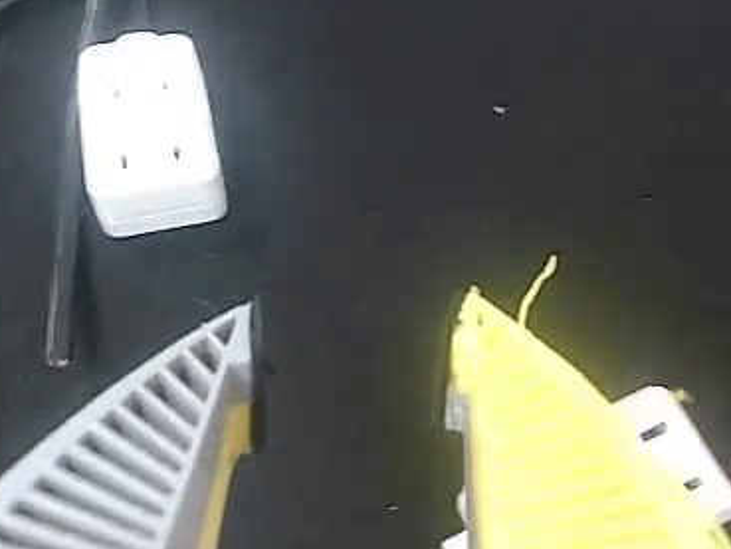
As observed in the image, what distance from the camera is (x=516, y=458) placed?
0.316ft

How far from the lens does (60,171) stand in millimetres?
232

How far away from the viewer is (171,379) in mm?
109

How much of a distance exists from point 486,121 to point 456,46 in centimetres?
3.0

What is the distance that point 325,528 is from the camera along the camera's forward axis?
195mm

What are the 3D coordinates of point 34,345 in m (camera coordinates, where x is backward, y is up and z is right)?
(-0.208, -0.016, -0.076)

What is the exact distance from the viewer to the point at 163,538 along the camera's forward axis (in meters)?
0.087

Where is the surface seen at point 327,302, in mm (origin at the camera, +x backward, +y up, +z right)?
(-221, -7, -9)

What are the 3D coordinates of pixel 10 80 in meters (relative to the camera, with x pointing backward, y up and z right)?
(-0.246, 0.054, -0.098)

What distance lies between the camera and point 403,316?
0.223m

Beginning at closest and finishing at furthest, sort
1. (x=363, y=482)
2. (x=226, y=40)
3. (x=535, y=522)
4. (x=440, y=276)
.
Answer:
(x=535, y=522) < (x=363, y=482) < (x=440, y=276) < (x=226, y=40)

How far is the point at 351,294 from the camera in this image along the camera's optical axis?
0.733ft

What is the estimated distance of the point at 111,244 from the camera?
0.730 feet

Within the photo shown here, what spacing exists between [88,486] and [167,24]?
0.656ft

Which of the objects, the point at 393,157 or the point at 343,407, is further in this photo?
the point at 393,157

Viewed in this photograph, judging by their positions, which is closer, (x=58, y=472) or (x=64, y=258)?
(x=58, y=472)

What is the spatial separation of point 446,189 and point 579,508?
0.531 feet

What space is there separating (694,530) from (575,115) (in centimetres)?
19.1

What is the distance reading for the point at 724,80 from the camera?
0.890ft

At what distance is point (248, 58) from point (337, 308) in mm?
87

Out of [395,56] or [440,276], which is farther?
[395,56]

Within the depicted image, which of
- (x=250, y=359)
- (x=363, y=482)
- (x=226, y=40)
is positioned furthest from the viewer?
(x=226, y=40)

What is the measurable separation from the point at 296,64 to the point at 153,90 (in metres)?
0.055
